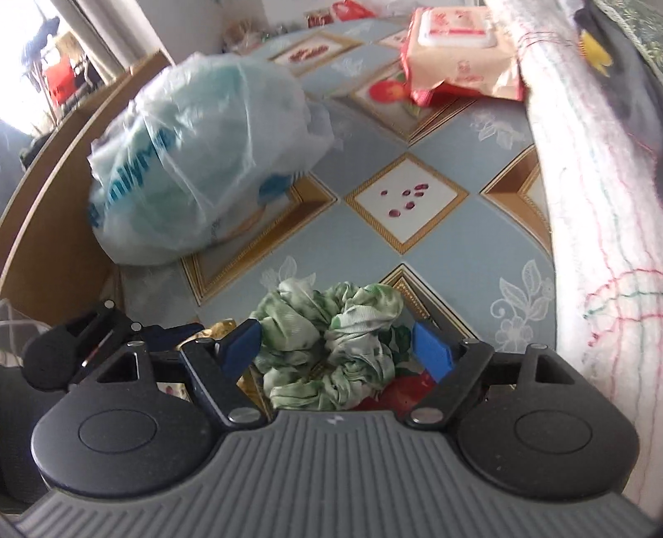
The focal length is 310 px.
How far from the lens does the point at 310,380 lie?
0.418 ft

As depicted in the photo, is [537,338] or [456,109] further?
[456,109]

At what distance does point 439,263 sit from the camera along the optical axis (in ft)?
0.59

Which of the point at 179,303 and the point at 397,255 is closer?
the point at 397,255

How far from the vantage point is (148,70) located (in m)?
0.29

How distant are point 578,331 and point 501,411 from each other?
101 millimetres

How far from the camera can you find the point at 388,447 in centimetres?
4.8

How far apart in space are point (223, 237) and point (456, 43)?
0.27 meters

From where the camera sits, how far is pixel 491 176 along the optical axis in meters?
0.20

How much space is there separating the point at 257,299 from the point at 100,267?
0.671 ft

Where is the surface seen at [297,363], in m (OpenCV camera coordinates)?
(-0.016, 0.048, 0.129)

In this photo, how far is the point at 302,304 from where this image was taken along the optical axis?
13.8cm

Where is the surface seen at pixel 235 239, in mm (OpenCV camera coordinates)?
(-79, -11, 235)

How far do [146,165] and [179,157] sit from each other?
0.03 metres

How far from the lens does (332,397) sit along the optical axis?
12.0 cm

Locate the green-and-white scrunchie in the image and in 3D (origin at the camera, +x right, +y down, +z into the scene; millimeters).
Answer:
(327, 344), at (-3, 40, 130)

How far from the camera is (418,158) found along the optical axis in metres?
0.23

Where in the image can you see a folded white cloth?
(601, 232)

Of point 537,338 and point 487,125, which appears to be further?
point 487,125
